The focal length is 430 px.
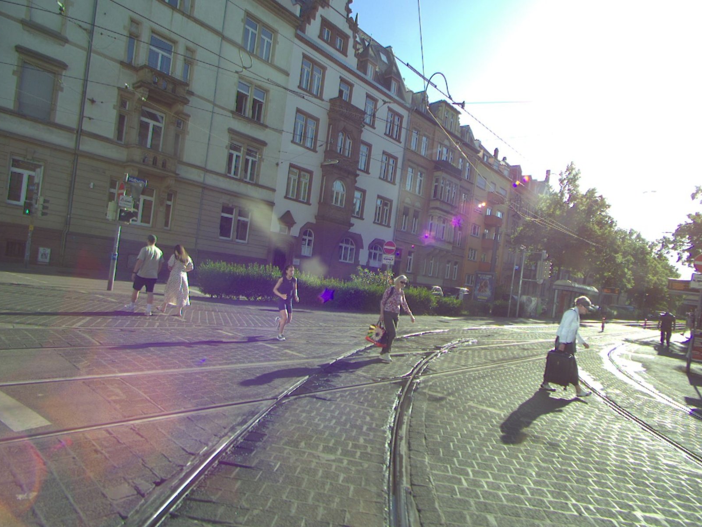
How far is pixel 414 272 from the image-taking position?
143 feet

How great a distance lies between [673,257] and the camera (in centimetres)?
3343

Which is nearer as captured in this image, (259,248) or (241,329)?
(241,329)

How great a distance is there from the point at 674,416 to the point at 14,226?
950 inches

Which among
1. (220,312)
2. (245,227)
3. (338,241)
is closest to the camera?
(220,312)

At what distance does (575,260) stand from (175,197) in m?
40.6

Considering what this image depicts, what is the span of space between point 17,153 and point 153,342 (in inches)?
686

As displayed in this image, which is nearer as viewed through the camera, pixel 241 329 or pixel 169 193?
pixel 241 329

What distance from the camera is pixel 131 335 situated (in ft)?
27.3

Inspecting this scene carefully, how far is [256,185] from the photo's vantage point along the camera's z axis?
2906cm

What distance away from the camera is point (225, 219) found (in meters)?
33.9

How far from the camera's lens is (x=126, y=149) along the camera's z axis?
2291cm

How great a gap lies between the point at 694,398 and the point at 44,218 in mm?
25216

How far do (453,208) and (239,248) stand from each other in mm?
25581

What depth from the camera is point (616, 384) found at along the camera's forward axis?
31.8 feet

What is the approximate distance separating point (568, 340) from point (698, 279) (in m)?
8.87

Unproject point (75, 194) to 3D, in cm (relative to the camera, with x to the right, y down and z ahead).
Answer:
(-1334, -322, 2149)

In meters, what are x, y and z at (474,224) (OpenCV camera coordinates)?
(14.89, -4.58, 52.08)

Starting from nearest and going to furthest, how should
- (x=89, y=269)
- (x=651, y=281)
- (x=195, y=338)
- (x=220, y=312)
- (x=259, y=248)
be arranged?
(x=195, y=338), (x=220, y=312), (x=89, y=269), (x=259, y=248), (x=651, y=281)

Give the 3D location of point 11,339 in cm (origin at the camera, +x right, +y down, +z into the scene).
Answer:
(-536, 115, 696)

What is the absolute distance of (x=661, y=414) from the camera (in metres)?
7.27

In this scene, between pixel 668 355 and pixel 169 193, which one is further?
pixel 169 193

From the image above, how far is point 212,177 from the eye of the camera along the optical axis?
26776 millimetres
